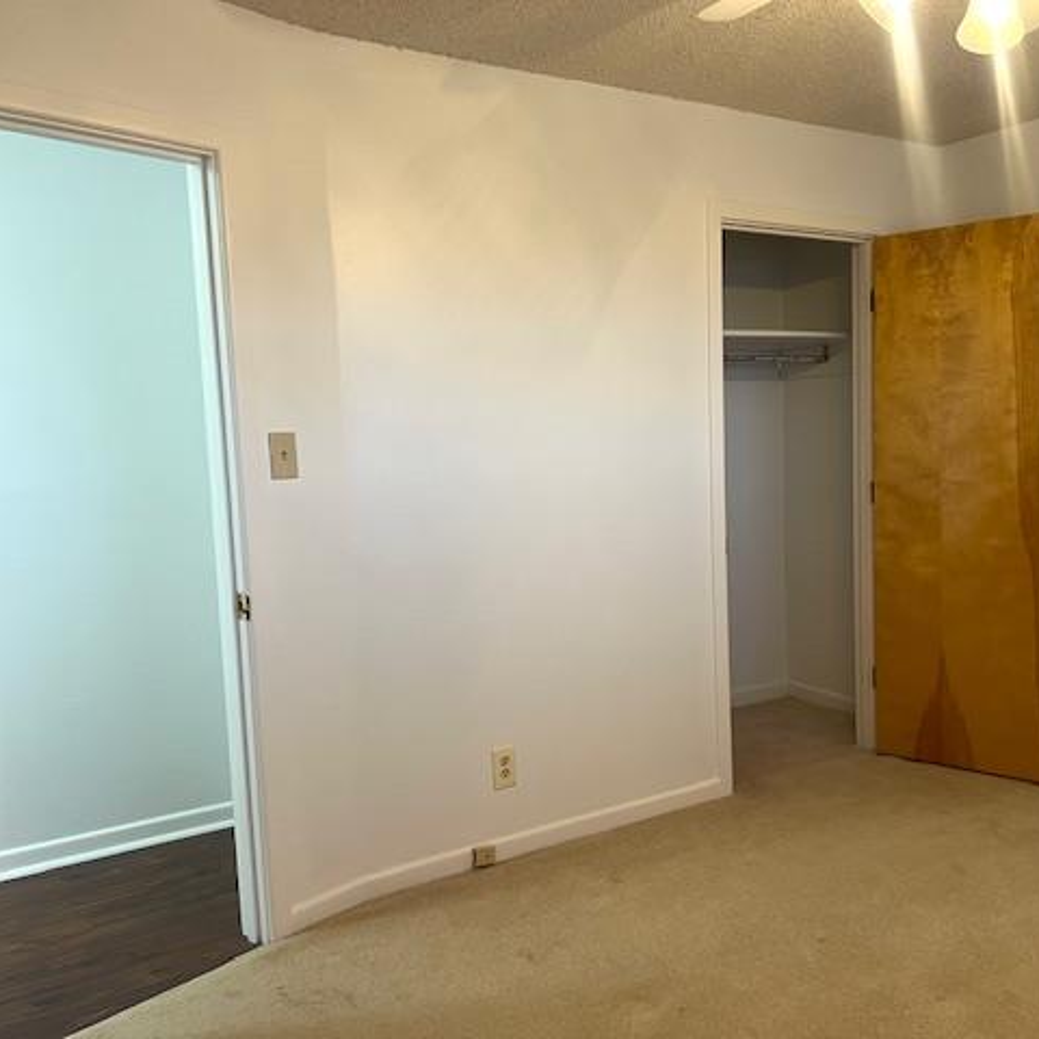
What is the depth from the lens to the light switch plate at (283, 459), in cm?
247.5
